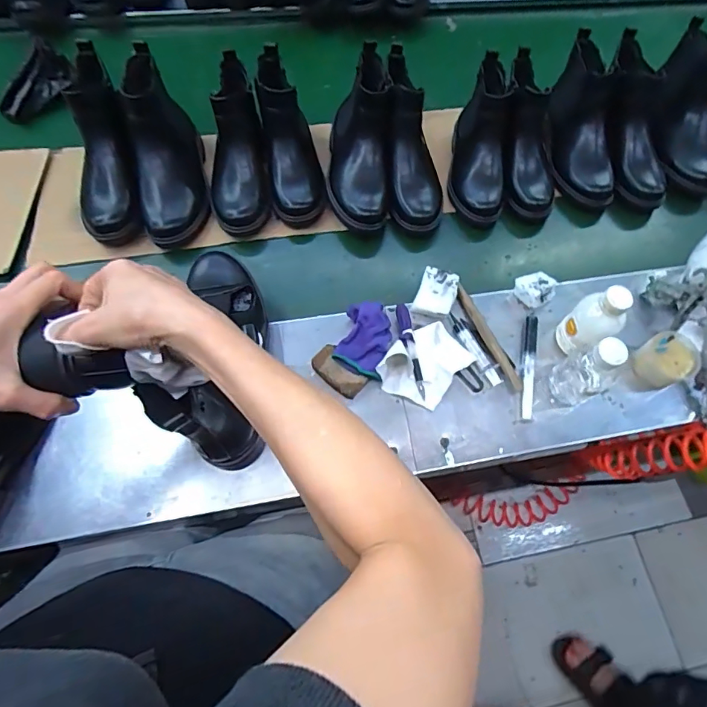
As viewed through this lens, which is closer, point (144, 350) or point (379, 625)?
point (379, 625)

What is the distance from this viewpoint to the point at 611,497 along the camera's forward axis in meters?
1.297

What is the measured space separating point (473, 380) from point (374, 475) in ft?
1.196

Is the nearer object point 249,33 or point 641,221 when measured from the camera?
point 641,221

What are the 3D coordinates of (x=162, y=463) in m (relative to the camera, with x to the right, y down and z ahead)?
(-0.220, 0.126, 0.596)

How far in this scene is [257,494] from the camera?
57.5 centimetres

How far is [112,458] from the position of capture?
59.6 cm

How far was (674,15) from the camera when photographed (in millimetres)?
1093

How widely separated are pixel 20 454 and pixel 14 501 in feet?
0.181

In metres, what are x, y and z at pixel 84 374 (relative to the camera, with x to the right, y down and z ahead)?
(-0.202, 0.013, 0.387)

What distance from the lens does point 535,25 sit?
3.449 feet

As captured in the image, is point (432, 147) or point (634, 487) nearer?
point (432, 147)

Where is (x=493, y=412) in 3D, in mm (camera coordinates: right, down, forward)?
(184, 73, 594)

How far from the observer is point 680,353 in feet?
1.871

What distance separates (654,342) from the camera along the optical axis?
58.0 centimetres

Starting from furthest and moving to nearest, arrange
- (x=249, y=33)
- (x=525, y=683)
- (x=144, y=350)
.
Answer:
1. (x=525, y=683)
2. (x=249, y=33)
3. (x=144, y=350)

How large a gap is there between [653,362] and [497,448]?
0.241 meters

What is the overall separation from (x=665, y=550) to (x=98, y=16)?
1866mm

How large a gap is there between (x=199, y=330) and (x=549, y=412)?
0.467 meters

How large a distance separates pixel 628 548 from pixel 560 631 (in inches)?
11.50

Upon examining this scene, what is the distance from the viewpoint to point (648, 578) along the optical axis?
1208 mm

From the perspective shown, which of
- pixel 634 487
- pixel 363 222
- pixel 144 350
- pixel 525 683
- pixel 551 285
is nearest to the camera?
pixel 144 350

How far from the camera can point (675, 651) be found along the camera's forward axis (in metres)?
1.116
